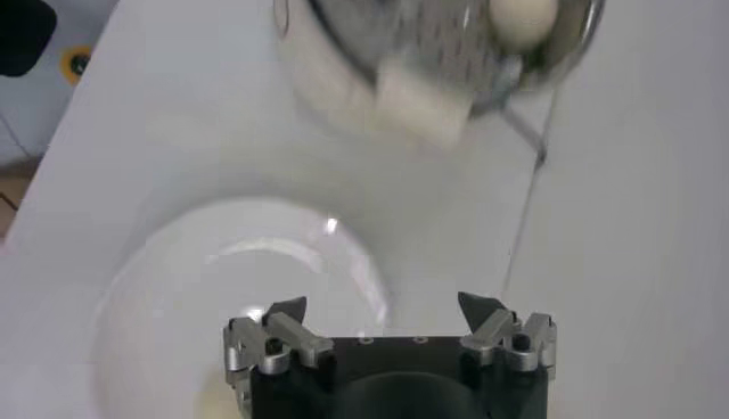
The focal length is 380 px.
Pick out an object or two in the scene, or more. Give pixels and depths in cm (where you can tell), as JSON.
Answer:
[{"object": "plate", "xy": [158, 297], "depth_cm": 38.5}, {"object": "steamer", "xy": [456, 81]}]

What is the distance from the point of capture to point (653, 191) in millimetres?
437

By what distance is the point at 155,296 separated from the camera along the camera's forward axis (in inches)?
15.09

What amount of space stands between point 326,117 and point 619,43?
46.0 cm

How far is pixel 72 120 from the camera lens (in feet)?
1.195

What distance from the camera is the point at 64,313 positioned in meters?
0.358

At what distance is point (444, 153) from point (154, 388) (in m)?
0.451

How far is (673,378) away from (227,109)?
21.03 inches

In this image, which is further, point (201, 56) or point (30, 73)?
point (30, 73)

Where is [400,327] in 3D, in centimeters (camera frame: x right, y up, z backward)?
(4.4, -14.8, -50.0)

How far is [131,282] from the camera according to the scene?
372mm

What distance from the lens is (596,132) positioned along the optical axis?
53.6 centimetres

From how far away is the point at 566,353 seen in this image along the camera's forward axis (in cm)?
46.0

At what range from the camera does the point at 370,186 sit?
19.22 inches

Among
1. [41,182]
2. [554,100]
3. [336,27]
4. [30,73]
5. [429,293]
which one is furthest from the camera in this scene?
[30,73]

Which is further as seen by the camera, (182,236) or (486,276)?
(486,276)

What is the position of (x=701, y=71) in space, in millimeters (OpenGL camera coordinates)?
(395, 172, -440)

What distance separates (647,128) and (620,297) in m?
0.220
